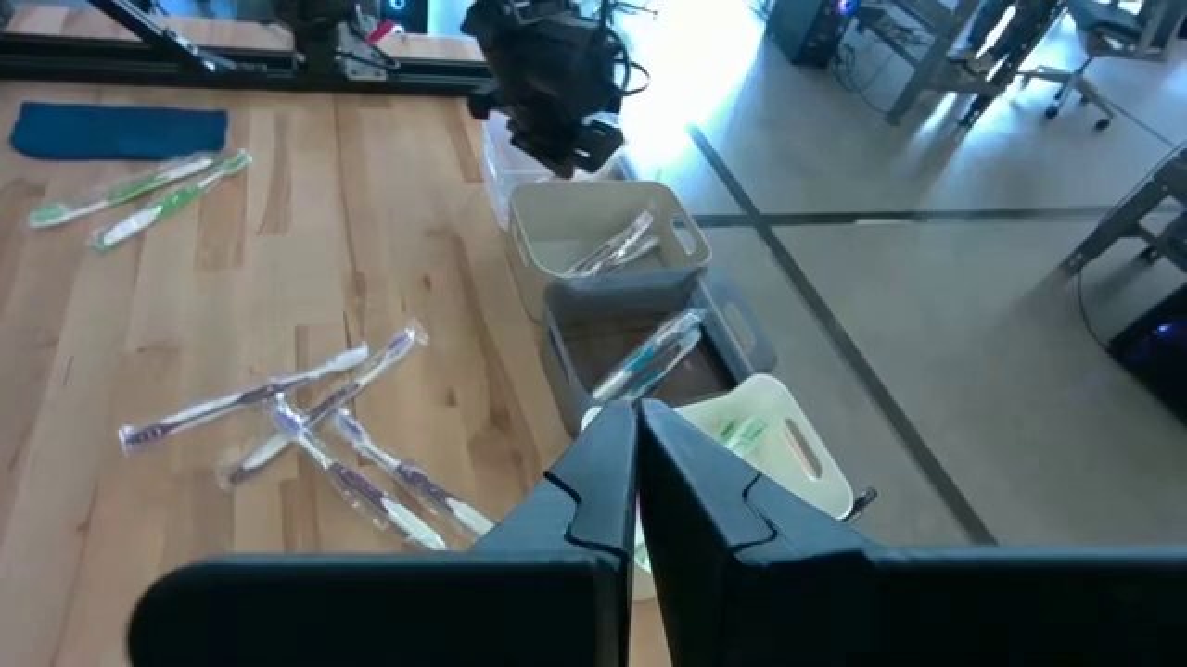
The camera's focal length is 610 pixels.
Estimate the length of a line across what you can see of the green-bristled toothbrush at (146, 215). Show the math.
Actual span ≈ 18.4 cm
Edges: (91, 246), (248, 159)
Span in the image = √((248 - 91)² + (246 - 159)²) = 179 px
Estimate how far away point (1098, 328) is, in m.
2.353
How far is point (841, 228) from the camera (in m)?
2.436
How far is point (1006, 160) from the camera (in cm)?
319.9
